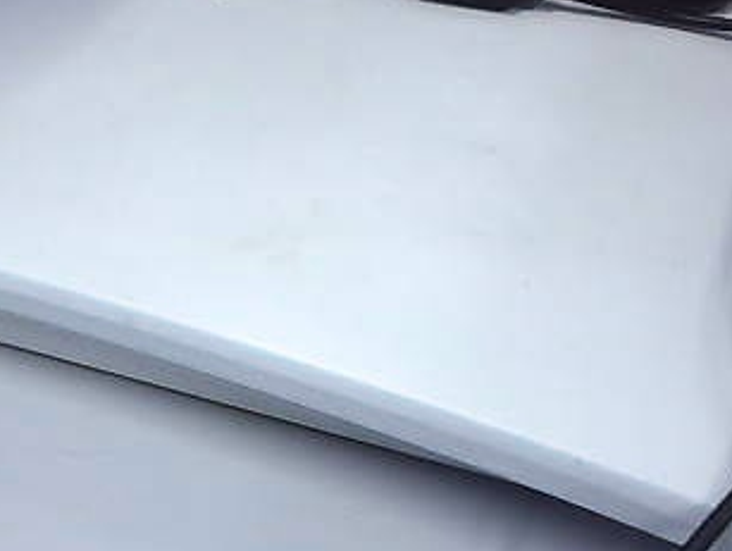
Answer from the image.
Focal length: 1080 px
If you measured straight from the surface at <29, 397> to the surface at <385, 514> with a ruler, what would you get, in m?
0.12m
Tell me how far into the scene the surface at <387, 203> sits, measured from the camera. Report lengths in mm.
313mm
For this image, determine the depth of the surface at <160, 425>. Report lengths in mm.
319mm
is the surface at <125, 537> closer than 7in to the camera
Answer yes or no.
no
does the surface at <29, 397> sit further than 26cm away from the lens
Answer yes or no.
yes
